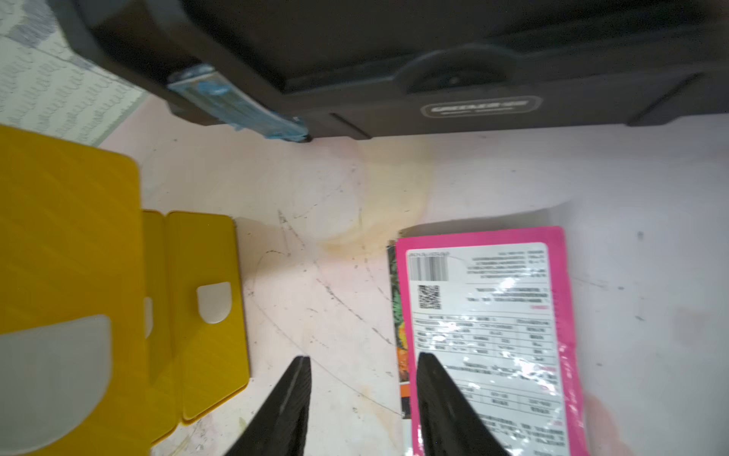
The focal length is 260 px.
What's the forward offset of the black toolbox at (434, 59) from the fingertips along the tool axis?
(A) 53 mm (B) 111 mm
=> (A)
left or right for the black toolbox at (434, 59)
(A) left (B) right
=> (B)
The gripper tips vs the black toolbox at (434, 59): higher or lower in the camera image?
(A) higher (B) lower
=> (B)
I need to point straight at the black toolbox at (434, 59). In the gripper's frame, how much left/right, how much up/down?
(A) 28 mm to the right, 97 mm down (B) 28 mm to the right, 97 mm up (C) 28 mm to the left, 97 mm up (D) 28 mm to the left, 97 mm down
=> (B)
